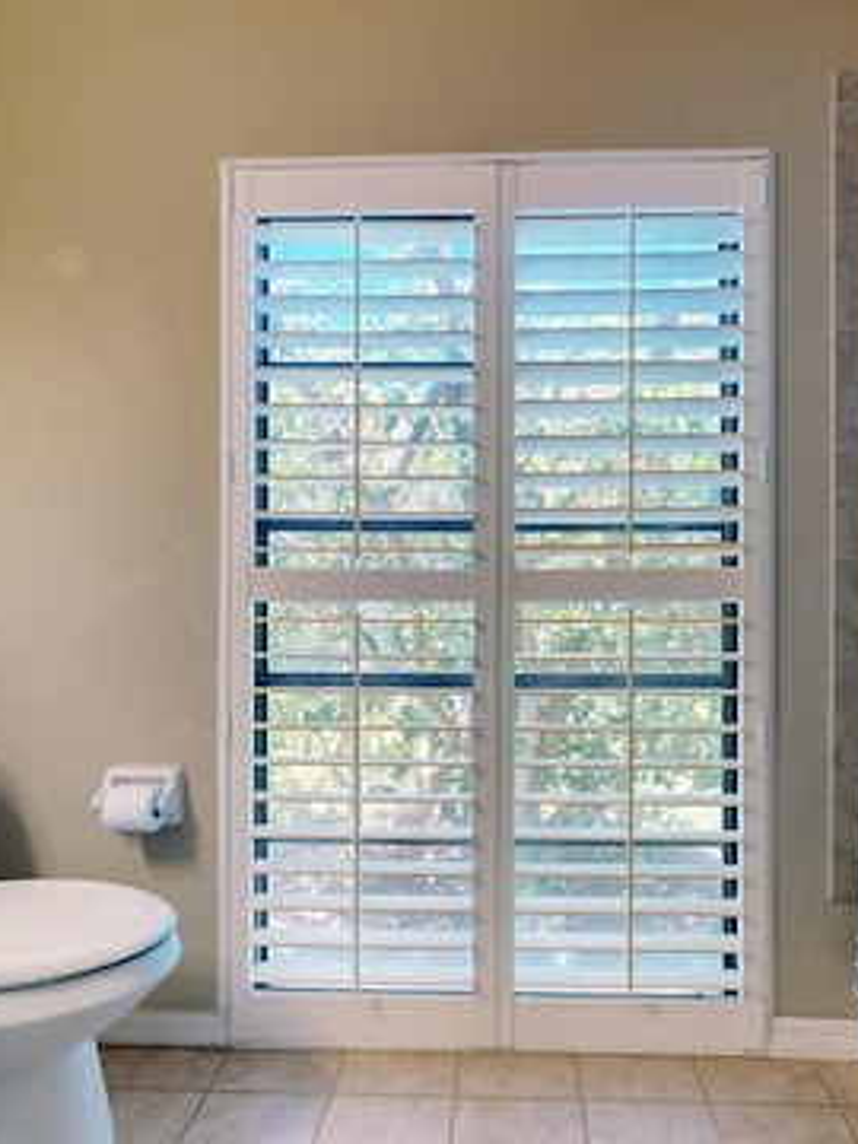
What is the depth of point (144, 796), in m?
1.831
